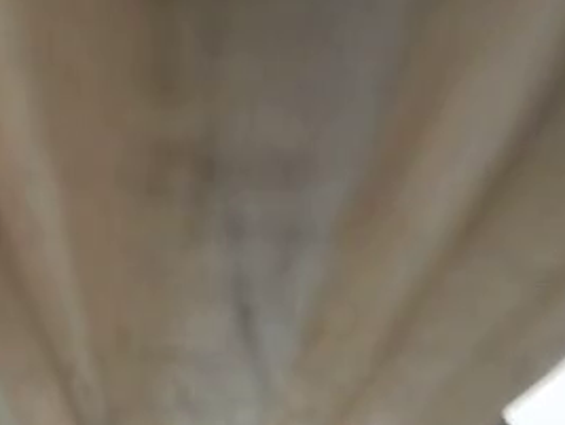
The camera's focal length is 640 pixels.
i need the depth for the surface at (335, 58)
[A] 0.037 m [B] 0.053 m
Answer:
A
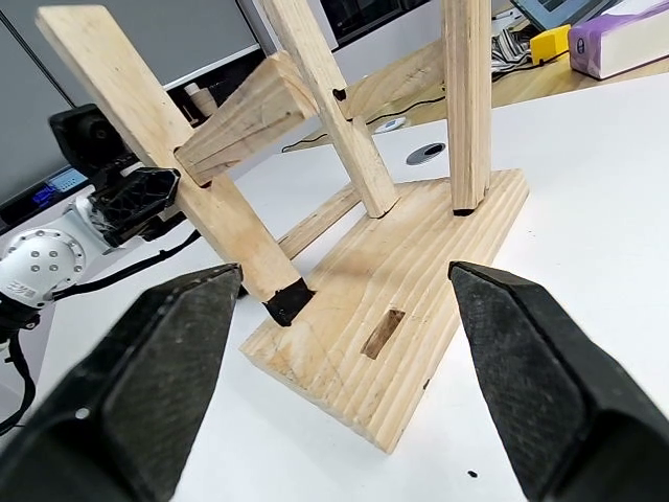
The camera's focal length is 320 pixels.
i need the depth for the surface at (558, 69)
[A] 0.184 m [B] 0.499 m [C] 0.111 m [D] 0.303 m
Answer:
B
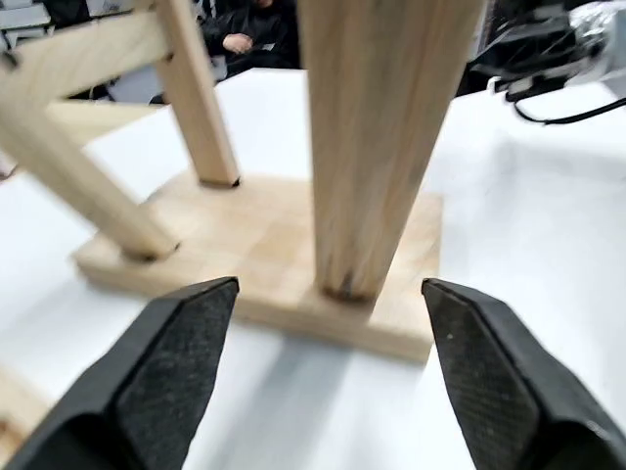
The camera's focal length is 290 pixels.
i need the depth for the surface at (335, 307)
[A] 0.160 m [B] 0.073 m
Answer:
A
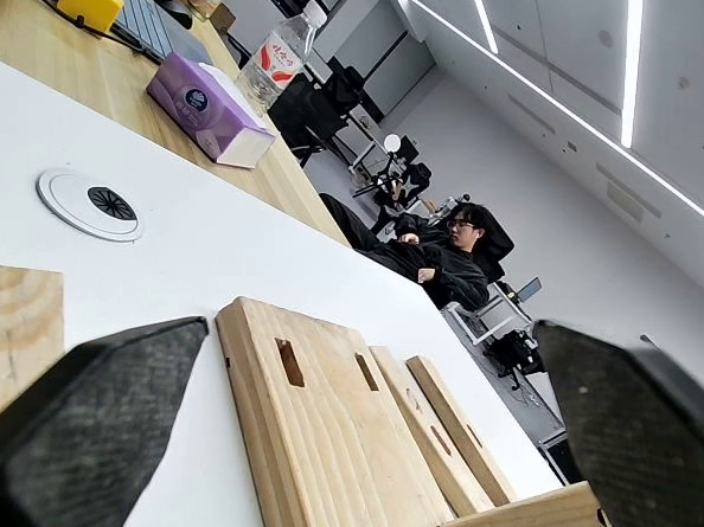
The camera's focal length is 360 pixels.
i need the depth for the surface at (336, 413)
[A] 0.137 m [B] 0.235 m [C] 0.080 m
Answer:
B
